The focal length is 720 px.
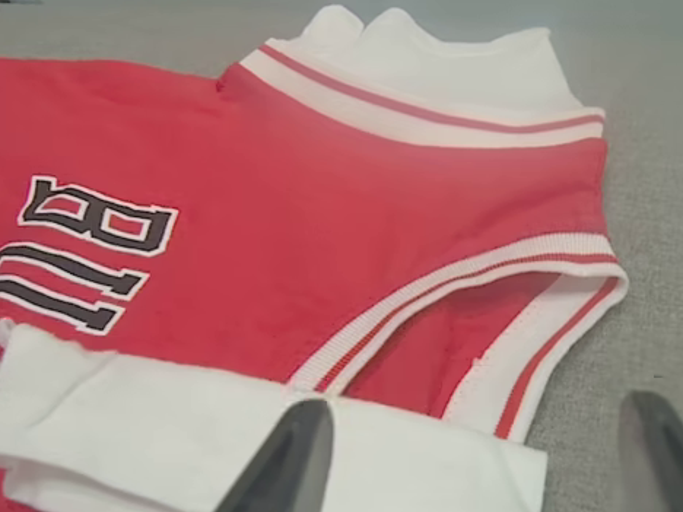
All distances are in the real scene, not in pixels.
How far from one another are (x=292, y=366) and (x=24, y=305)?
0.089 meters

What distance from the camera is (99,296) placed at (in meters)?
0.230

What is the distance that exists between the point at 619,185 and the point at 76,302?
0.177 meters

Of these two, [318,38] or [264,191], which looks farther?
[318,38]

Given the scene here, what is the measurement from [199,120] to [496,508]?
205 millimetres

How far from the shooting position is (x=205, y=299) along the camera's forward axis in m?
0.218

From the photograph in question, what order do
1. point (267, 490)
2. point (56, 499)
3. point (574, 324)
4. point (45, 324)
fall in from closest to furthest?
point (267, 490), point (56, 499), point (574, 324), point (45, 324)

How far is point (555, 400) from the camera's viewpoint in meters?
0.176

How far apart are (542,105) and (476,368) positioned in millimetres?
144

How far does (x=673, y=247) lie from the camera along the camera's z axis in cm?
21.2

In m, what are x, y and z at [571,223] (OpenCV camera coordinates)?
(0.067, -0.010, 0.207)

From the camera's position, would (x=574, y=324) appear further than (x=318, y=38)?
No

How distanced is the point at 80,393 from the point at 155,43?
274 millimetres

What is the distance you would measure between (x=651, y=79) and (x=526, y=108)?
65 mm

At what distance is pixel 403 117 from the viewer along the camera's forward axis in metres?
0.263

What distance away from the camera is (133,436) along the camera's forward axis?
15.9 centimetres

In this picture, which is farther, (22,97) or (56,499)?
(22,97)

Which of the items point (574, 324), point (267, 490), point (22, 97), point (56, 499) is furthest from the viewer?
point (22, 97)

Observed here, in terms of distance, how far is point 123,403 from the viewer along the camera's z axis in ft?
0.543

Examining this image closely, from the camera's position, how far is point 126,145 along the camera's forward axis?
294 mm

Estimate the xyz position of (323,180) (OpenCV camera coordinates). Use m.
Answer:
(-0.006, -0.025, 0.253)

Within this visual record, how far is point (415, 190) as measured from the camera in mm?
240

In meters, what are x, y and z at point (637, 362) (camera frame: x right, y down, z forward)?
(0.078, 0.028, 0.180)
